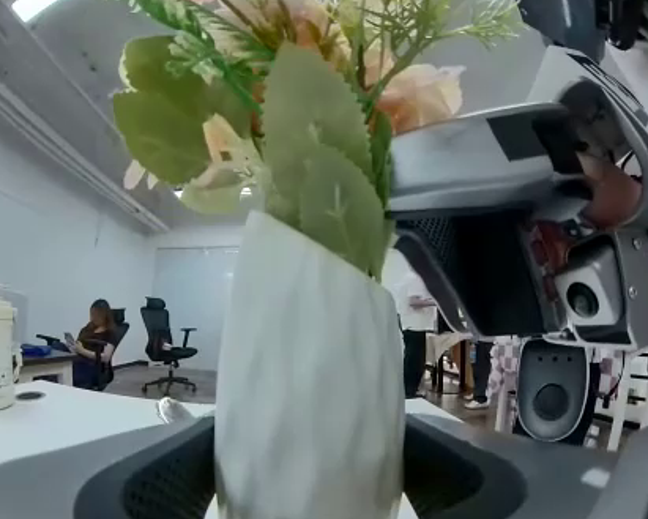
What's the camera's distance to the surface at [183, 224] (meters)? The surface at [183, 224] sits about 4.565 meters away.
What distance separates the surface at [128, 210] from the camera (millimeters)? The camera is 3369 millimeters from the surface at [128, 210].
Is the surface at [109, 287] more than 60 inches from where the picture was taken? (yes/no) yes
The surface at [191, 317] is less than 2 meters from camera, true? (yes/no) no
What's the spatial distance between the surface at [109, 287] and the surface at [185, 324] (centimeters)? Just about 153.1 centimeters.
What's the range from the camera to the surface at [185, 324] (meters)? About 4.011 meters from the camera.
